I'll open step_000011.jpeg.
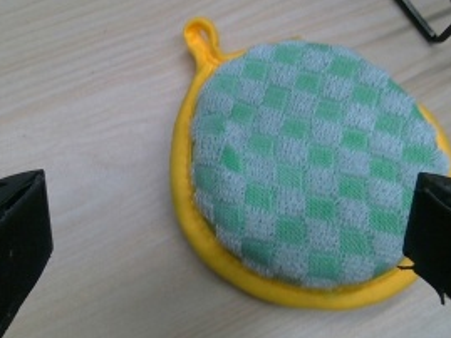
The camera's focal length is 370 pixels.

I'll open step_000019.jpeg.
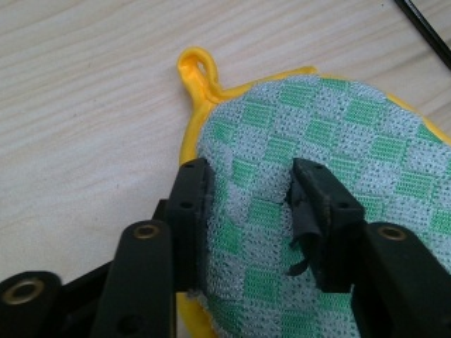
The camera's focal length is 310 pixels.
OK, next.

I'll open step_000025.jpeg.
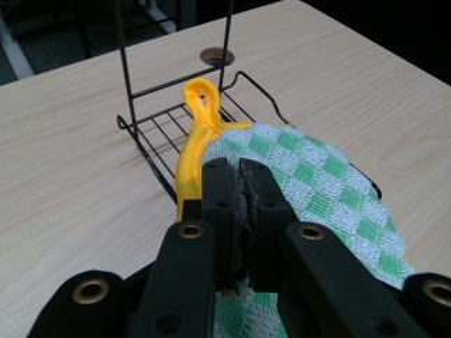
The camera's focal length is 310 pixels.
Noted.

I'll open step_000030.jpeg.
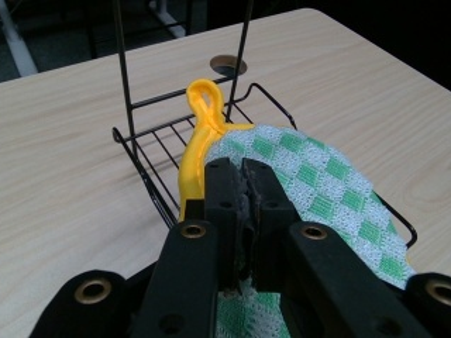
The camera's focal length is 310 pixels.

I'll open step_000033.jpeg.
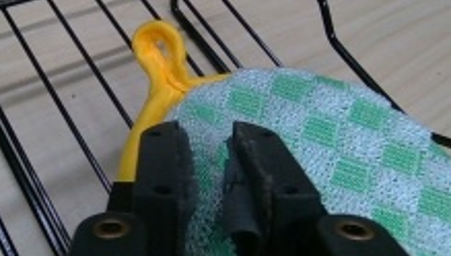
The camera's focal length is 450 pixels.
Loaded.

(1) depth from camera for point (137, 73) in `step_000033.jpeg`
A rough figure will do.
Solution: It's about 205 millimetres away.
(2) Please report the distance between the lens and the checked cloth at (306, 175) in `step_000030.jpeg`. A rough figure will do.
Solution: Around 143 millimetres.
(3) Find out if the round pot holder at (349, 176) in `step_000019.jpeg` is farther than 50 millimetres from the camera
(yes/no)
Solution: Yes.
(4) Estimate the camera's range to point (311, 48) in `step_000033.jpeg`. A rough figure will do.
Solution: Estimated at 249 millimetres.
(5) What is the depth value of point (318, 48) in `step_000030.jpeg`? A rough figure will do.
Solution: It's about 462 millimetres away.
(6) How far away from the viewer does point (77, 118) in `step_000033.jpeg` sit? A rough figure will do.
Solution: Approximately 183 millimetres.
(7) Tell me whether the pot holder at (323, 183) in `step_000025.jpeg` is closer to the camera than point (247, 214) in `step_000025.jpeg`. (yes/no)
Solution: No.
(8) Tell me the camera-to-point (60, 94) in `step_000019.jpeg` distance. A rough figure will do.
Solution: The camera is 143 millimetres from point (60, 94) in `step_000019.jpeg`.
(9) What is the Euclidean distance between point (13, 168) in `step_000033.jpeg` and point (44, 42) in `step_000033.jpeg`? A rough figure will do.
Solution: That's roughly 66 millimetres.
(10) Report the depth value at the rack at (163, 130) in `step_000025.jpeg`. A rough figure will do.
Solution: Around 340 millimetres.
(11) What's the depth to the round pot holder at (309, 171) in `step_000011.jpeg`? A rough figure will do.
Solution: About 147 millimetres from the camera.
